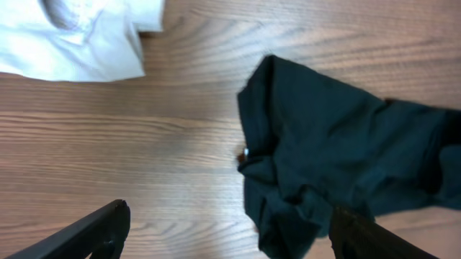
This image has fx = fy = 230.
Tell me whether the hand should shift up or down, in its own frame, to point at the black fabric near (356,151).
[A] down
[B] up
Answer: A
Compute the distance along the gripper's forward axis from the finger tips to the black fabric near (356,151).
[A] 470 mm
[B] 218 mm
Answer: B
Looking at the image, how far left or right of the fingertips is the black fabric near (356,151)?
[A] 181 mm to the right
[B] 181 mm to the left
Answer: A
